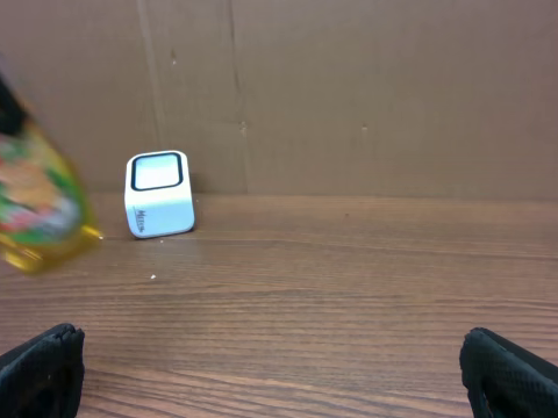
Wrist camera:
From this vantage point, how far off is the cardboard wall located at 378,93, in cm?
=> Approximately 55.0 cm
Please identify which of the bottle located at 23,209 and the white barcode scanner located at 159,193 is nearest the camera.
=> The bottle
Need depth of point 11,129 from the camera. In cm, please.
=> Approximately 20.9 cm
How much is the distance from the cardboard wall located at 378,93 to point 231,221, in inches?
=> Approximately 11.3 in
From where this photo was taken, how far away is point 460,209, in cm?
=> Approximately 56.1 cm
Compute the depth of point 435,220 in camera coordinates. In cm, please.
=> Approximately 53.5 cm
